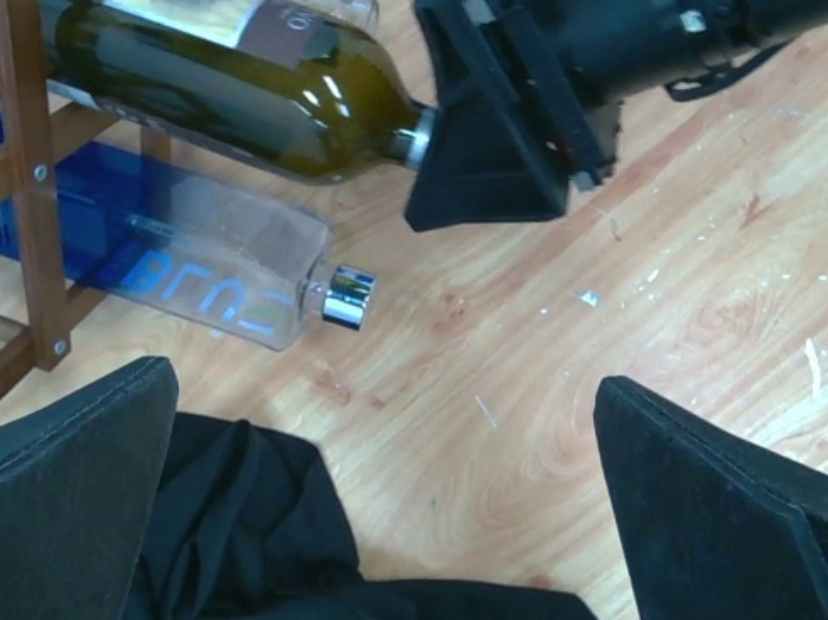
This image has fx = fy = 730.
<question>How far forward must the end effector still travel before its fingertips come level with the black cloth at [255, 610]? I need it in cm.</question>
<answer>3.1 cm ahead.</answer>
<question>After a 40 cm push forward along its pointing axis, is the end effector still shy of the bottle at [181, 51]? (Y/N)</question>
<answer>N.</answer>
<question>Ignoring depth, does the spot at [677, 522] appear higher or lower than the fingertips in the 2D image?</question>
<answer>The spot at [677, 522] is lower in the 2D image.</answer>
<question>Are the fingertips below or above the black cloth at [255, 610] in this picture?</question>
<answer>In the picture, the fingertips are above the black cloth at [255, 610].</answer>
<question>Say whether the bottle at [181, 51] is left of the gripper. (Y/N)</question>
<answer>Y.</answer>
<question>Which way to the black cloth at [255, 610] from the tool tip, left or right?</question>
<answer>It's left for the black cloth at [255, 610].</answer>
